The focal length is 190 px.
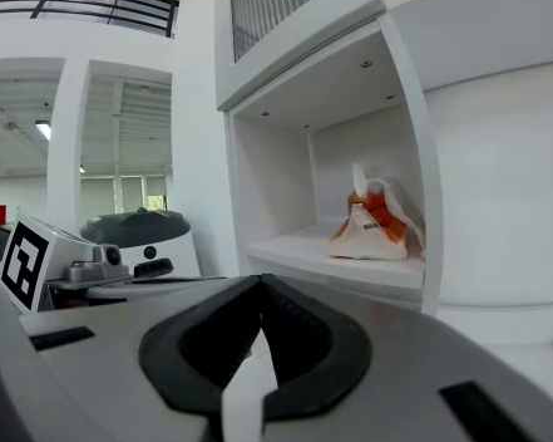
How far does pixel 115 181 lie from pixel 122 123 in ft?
9.740

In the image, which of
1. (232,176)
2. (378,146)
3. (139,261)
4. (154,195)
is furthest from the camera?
(154,195)

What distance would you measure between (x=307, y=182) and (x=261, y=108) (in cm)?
22.1

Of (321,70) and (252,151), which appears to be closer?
(321,70)

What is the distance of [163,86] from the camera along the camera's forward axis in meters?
1.516

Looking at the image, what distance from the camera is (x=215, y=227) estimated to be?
969 millimetres

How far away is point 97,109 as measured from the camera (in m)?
1.553

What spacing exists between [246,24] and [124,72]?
1888 millimetres

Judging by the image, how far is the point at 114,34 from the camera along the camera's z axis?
0.822 meters

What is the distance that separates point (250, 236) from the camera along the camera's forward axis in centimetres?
33.2

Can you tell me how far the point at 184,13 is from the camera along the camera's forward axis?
99.4 cm

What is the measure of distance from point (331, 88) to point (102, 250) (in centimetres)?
34.8

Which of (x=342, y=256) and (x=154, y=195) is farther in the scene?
(x=154, y=195)

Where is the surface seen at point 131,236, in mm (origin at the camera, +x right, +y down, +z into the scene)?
(-577, 86, 648)

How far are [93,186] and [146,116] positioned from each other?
135.74 inches

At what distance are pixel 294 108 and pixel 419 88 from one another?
8.59 inches

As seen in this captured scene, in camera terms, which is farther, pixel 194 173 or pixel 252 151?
pixel 194 173

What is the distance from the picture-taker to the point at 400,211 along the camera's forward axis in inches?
6.69

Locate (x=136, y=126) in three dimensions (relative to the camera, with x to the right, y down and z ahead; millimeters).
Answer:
(-2254, -1431, 2301)

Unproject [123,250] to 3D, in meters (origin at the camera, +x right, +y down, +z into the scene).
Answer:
(-0.593, 0.141, 0.624)

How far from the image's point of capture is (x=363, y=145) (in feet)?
1.232

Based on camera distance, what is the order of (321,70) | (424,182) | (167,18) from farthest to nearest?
(167,18)
(321,70)
(424,182)

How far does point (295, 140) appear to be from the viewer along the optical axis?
0.413 metres
